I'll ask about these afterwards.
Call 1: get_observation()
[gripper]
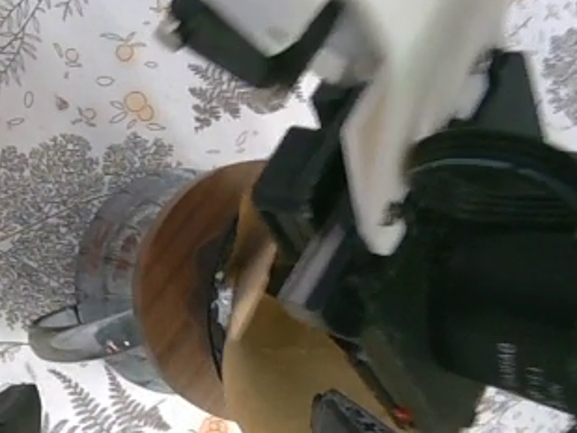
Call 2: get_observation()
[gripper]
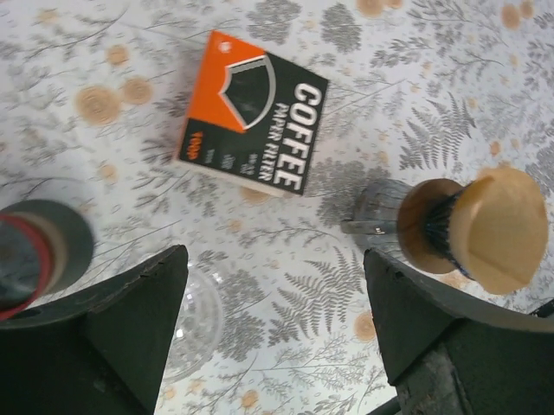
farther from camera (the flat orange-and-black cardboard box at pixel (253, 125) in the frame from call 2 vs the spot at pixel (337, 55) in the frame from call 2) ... the spot at pixel (337, 55) in the frame from call 2
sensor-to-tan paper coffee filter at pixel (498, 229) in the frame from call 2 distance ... 0.309 m
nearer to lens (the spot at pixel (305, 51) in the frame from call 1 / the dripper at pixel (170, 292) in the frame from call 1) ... the spot at pixel (305, 51) in the frame from call 1
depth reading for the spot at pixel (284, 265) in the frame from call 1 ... 0.177 m
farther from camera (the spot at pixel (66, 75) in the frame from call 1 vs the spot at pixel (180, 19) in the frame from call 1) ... the spot at pixel (66, 75) in the frame from call 1
